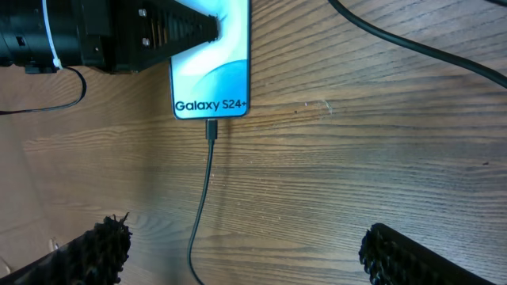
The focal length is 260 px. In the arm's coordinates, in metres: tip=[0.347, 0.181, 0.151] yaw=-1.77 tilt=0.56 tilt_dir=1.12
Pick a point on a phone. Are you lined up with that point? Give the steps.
Phone: pixel (210, 68)
Where the gripper would land: (346, 136)
Error right in the picture ~ -0.132 m
Error up in the picture ~ 0.056 m
Picture right, in the arm's axes = (cos(yaw), sin(yaw)) = (cos(-1.77), sin(-1.77)) = (-0.198, -0.980)
Picture up, in the arm's axes = (-sin(yaw), cos(yaw)) = (0.980, -0.198)
Move = error right * picture right + error up * picture up = -0.132 * (-0.198, -0.980) + 0.056 * (0.980, -0.198) = (0.081, 0.118) m
Target = tip + move = (0.347, 0.181) + (0.081, 0.118) = (0.428, 0.299) m
Distance to move = sqrt(0.081**2 + 0.118**2) = 0.143 m
Lined up (within 0.02 m)? 0.143 >= 0.02, so no
